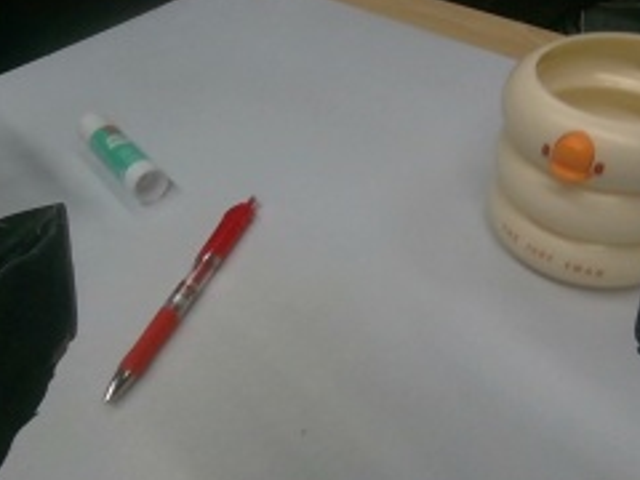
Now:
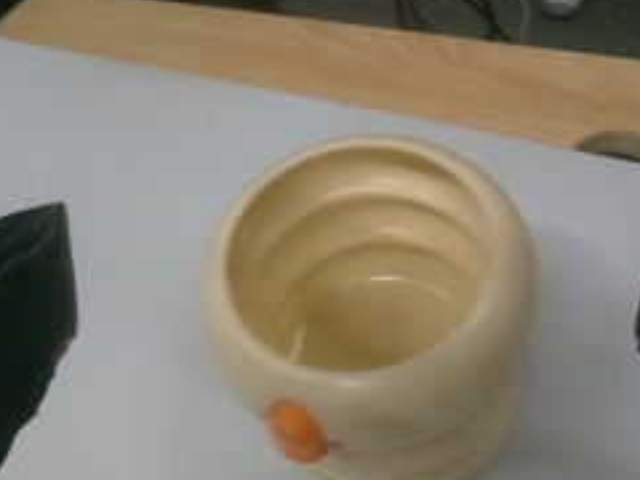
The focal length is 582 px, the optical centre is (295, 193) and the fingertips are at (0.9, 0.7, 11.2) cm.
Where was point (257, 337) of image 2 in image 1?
[556, 102]
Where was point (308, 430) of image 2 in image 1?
[587, 150]
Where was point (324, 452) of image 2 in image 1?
[586, 175]
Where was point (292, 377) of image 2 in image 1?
[582, 118]
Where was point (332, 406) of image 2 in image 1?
[606, 138]
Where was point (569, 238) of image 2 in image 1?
out of view
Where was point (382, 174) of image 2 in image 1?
[626, 75]
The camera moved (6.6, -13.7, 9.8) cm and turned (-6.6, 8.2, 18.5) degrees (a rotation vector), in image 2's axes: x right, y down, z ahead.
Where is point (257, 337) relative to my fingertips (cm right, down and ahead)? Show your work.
Match in image 1: (556, 102)
Lens distortion: small
With the camera's turn undone = (556, 102) rotated by (6.6, -8.2, -18.5) degrees = (418, -26)
Shift in y = -26 − 337 = -363 px
Pixels from centre = -26 − 193 = -219 px
Depth = (focal length × move down − pixels from centre × move ahead) ÷ shift = (582 × (-13.7) − (-219) × 9.8) ÷ (-363) = (-7973.4 − (-2146.2)) ÷ (-363) = -5827.2 ÷ (-363) = 16.1 cm
Right of the camera = (x − centre x) × depth ÷ focal length = (257 − 295) × 16.1 ÷ 582 = -1.1 cm
Down from the camera = (y − centre y) × depth ÷ focal length = (337 − 193) × 16.1 ÷ 582 = 4.0 cm
From the fingertips = (right, down, depth) − fingertips = (-1.1, 4.0, 16.1) − (0.9, 0.7, 11.2) = (-2.0, 3.3, 4.9) cm
Would closing now pinch that exact spot? no
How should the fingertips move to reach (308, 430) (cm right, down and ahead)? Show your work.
Match in image 1: (587, 150)
Lens distortion: small
With the camera's turn undone = (587, 150) rotated by (6.6, -8.2, -18.5) degrees = (458, 12)
Shift in y = 12 − 430 = -418 px
Pixels from centre = 12 − 193 = -181 px
Depth = (focal length × move down − pixels from centre × move ahead) ÷ shift = (582 × (-13.7) − (-181) × 9.8) ÷ (-418) = (-7973.4 − (-1773.8)) ÷ (-418) = -6199.6 ÷ (-418) = 14.8 cm
Right of the camera = (x − centre x) × depth ÷ focal length = (308 − 295) × 14.8 ÷ 582 = 0.3 cm
Down from the camera = (y − centre y) × depth ÷ focal length = (430 − 193) × 14.8 ÷ 582 = 6.0 cm
From the fingertips = (right, down, depth) − fingertips = (0.3, 6.0, 14.8) − (0.9, 0.7, 11.2) = (-0.6, 5.3, 3.6) cm
Would closing now pinch that exact spot? no
